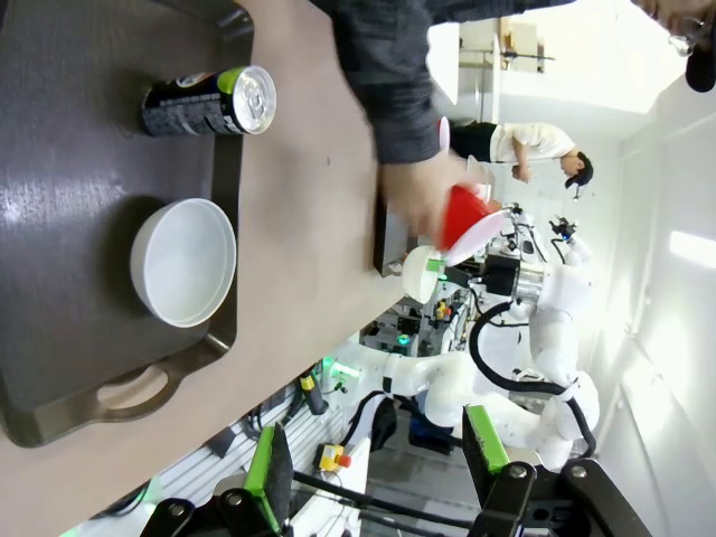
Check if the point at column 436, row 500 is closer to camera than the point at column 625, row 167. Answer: yes
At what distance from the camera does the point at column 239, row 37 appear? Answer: 37 cm
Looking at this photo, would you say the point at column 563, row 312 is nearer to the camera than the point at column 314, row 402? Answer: yes
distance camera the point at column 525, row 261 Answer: 74 cm
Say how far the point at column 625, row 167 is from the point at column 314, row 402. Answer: 461 cm
